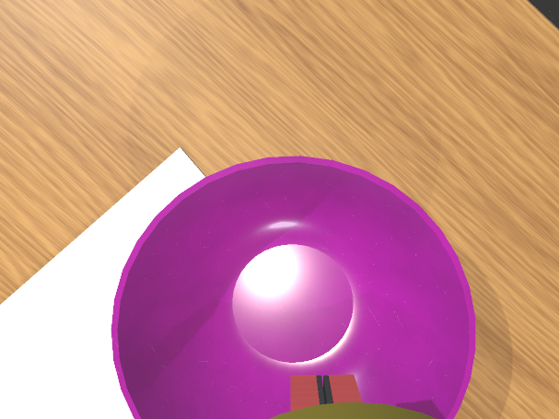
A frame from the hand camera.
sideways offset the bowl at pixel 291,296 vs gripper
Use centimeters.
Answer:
Should be 1.1 centimeters to the left.
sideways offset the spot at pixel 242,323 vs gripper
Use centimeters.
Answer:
Should be 4.0 centimeters to the left.
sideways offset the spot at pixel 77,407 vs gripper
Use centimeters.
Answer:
Should be 14.2 centimeters to the left.
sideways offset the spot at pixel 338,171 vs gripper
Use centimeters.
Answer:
Should be 1.1 centimeters to the right.
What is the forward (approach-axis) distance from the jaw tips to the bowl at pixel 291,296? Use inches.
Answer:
3.7 inches or so.
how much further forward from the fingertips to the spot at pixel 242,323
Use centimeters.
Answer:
The spot at pixel 242,323 is 9.3 centimeters ahead.
